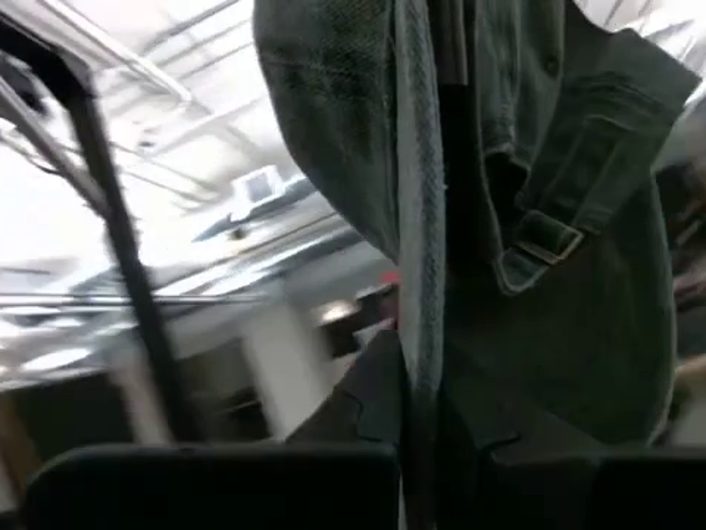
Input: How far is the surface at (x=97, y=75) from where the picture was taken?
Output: roughly 8 feet
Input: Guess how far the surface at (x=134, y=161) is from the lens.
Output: roughly 11 feet
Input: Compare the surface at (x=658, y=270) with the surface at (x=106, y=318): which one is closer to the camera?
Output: the surface at (x=658, y=270)
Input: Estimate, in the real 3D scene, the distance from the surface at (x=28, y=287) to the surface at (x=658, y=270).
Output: roughly 16 feet
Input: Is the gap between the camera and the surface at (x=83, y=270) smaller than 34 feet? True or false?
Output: true
